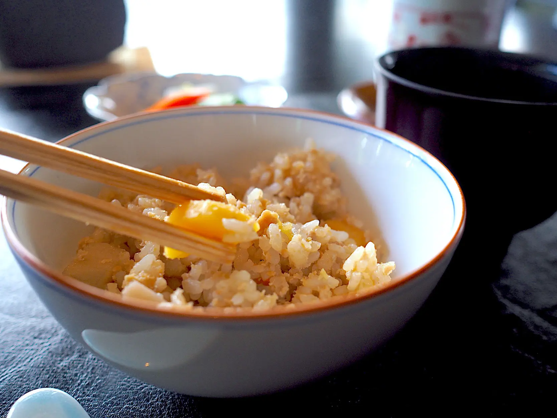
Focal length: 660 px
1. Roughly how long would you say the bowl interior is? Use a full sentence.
Tip to tip, the bowl interior measures about 123 mm.
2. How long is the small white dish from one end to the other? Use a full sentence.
The actual length of the small white dish is close to 95 mm.
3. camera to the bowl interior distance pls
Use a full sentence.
The scene depth at the bowl interior is 203 mm.
